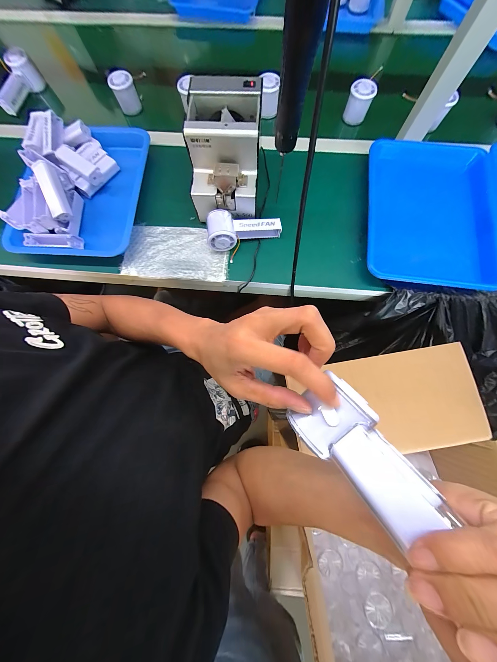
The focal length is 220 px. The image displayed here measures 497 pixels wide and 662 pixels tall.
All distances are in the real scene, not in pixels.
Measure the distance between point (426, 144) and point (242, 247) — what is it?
0.480 metres

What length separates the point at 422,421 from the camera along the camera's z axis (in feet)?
1.321

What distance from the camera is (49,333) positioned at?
24.0cm

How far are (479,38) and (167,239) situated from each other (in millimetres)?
620

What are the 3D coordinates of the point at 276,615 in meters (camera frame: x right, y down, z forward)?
(0.074, 0.743, 0.566)

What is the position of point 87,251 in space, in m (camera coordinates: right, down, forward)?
(-0.326, -0.161, 0.440)

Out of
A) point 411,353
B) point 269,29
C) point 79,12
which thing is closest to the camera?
point 411,353

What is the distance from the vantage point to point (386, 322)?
505 mm

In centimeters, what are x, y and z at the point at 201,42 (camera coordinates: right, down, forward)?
(-15.4, -94.2, 70.8)

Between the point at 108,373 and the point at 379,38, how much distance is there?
3.740 feet

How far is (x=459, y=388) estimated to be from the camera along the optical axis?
1.367 ft

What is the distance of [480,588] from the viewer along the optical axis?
0.097m

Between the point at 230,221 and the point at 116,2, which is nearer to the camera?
the point at 230,221

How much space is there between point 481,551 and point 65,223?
27.59 inches

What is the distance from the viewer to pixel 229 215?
439mm

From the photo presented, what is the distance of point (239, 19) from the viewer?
0.625m

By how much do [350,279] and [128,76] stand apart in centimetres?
72.1

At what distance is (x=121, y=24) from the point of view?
0.787m

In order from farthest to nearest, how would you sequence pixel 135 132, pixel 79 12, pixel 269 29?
pixel 79 12
pixel 269 29
pixel 135 132

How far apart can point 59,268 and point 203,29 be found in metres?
0.854

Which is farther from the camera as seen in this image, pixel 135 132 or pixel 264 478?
pixel 135 132

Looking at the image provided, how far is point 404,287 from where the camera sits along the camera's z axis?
16.69 inches

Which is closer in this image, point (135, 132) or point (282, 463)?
point (282, 463)
